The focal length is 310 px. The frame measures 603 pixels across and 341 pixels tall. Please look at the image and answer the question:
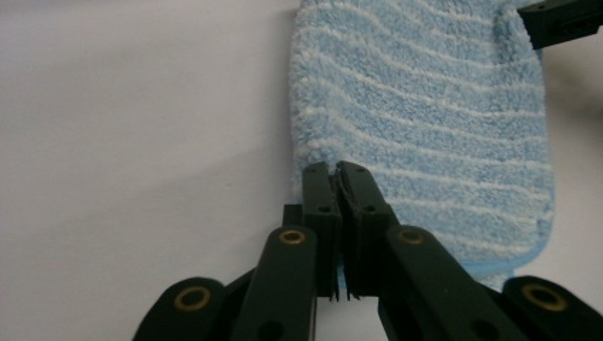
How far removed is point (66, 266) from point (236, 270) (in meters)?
0.054

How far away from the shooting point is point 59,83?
0.390 ft

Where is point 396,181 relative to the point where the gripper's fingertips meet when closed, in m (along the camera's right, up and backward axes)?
(0.031, 0.002, -0.021)

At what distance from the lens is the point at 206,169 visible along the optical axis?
0.123m

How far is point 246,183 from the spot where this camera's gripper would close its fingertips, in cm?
3.5

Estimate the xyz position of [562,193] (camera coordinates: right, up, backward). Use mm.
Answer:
(154, -14, -180)

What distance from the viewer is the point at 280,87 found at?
150mm

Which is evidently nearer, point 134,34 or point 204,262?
point 204,262

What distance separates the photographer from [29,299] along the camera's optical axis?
0.301ft

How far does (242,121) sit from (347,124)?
4.6cm

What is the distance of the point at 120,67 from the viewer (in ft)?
0.423

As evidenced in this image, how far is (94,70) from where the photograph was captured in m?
0.125

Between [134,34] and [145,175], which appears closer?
[145,175]

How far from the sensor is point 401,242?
68 millimetres

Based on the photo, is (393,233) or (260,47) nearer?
(393,233)

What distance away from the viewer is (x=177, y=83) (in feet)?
0.440

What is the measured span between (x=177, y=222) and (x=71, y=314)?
0.131 ft

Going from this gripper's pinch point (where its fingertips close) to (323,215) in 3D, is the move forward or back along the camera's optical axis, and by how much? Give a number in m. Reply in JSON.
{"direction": "back", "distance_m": 0.037}

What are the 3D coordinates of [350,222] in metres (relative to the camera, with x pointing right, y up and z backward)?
(0.013, -0.013, -0.079)

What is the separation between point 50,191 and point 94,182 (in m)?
0.013

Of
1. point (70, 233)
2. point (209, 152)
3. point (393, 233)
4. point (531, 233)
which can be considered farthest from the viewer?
point (531, 233)

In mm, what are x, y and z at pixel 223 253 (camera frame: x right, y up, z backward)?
(-28, -31, -113)

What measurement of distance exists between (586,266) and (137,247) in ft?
0.718

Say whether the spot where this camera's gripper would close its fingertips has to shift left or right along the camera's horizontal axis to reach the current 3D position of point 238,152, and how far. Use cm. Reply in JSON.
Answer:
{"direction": "left", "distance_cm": 3.7}

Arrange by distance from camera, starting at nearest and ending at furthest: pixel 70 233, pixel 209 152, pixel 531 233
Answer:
1. pixel 70 233
2. pixel 209 152
3. pixel 531 233

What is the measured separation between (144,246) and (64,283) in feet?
0.079

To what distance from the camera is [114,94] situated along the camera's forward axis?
0.124 meters
